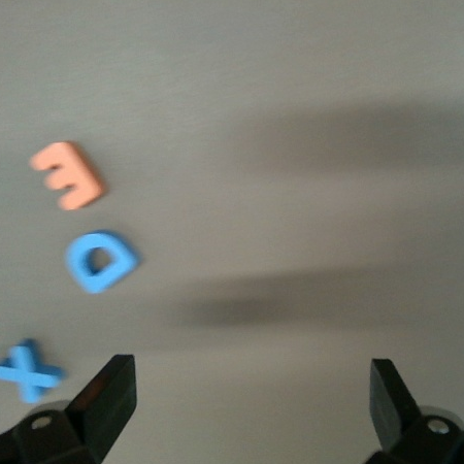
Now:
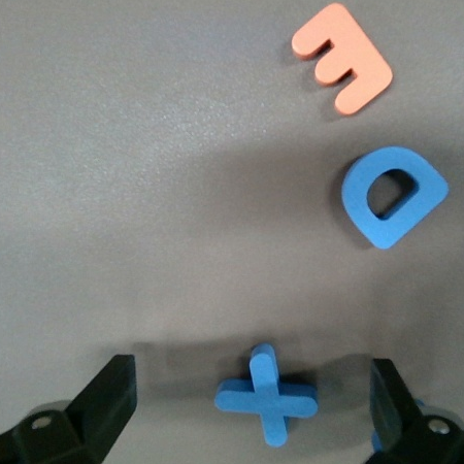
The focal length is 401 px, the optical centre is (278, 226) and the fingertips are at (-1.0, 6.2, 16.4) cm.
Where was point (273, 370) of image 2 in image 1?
[27, 357]
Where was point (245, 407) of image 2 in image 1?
[8, 377]
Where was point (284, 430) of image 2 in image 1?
[34, 393]
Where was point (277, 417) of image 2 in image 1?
[31, 385]
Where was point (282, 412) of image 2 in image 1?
[34, 383]
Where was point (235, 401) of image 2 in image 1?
[1, 373]
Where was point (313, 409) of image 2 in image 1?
[57, 383]
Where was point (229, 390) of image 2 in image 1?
out of view
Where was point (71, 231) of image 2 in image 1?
out of view
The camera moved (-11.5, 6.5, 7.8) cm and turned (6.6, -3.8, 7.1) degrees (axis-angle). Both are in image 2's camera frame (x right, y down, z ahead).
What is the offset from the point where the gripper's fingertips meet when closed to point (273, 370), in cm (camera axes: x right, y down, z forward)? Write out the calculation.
Match in image 1: (27, 357)
Lens distortion: small
Without the rotation = (27, 357) rotated by (-6.6, 3.8, -7.1) degrees = (72, 434)
Disparity in x = 72 - 273 = -201 px
Pixels from centre = 72 - 278 = -206 px
Depth = (focal length * move right - pixels from centre * move ahead) / disparity = (401 * (-11.5) - (-206) * 7.8) / (-201) = (-4611.5 - (-1606.8)) / (-201) = -3004.7 / (-201) = 14.9 cm
Right of the camera = (x - centre x) * depth / focal length = (273 - 278) * 14.9 / 401 = -0.2 cm
Down from the camera = (y - centre y) * depth / focal length = (370 - 226) * 14.9 / 401 = 5.4 cm
Offset = (right, down, depth) - fingertips = (-0.2, 5.4, 14.9) - (-1.0, 6.2, 16.4) = (0.8, -0.8, -1.5) cm
Between the fingers? yes
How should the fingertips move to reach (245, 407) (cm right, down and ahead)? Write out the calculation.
Match in image 1: (8, 377)
Lens distortion: small
Without the rotation = (8, 377) rotated by (-6.6, 3.8, -7.1) degrees = (55, 457)
Disparity in x = 55 - 245 = -190 px
Pixels from centre = 55 - 278 = -223 px
Depth = (focal length * move right - pixels from centre * move ahead) / disparity = (401 * (-11.5) - (-223) * 7.8) / (-190) = (-4611.5 - (-1739.4)) / (-190) = -2872.1 / (-190) = 15.1 cm
Right of the camera = (x - centre x) * depth / focal length = (245 - 278) * 15.1 / 401 = -1.2 cm
Down from the camera = (y - centre y) * depth / focal length = (407 - 226) * 15.1 / 401 = 6.8 cm
Offset = (right, down, depth) - fingertips = (-1.2, 6.8, 15.1) - (-1.0, 6.2, 16.4) = (-0.2, 0.6, -1.3) cm
Between the fingers? yes
